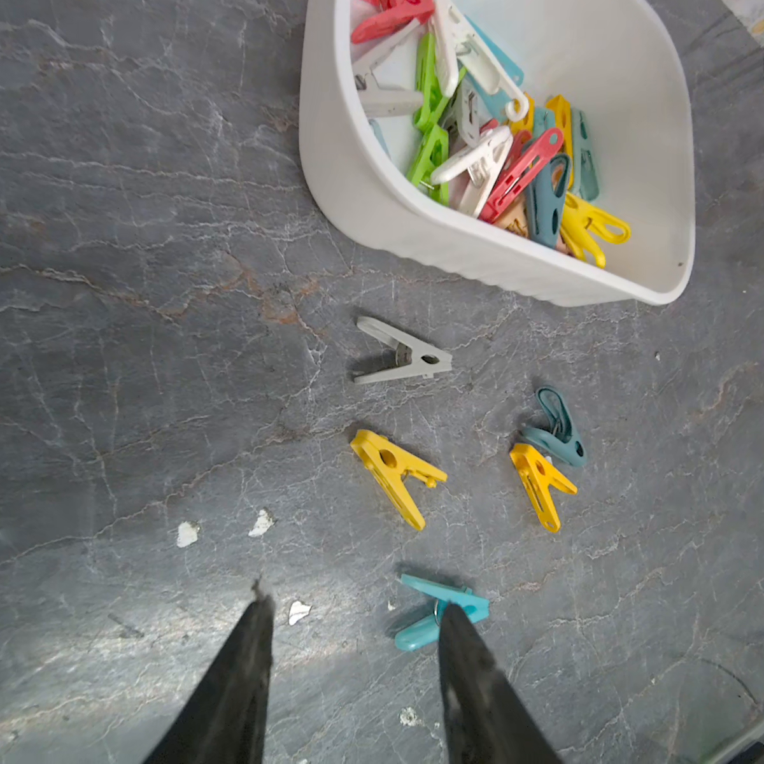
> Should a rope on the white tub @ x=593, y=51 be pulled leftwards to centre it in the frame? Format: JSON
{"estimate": "yes"}
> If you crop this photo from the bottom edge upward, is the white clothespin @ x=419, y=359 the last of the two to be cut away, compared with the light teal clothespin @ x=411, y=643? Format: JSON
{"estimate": "yes"}
